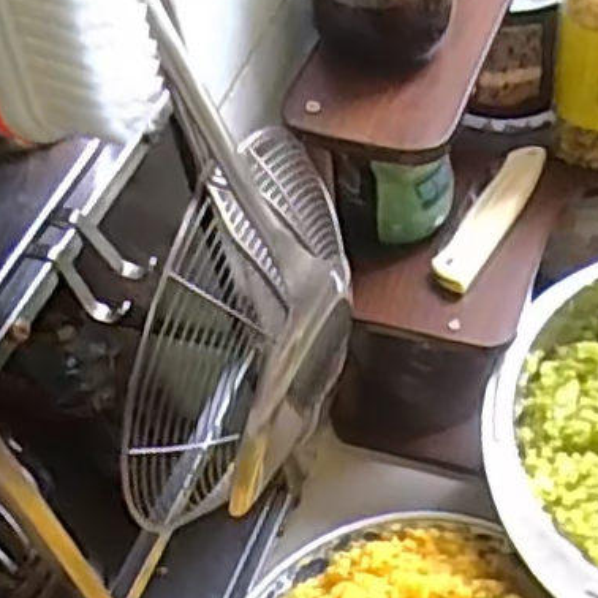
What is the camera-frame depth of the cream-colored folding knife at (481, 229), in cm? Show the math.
Opposite edges: (541, 147), (441, 287)
Actual size parallel to the image plane ≈ 10.1 cm
Size in pixels = √((541 - 441)² + (287 - 147)²) = 172 px
Focal length ≈ 1010 px
Depth = focal length · actual size / size in pixels = 1010 · 10.1 / 172 = 59.3 cm
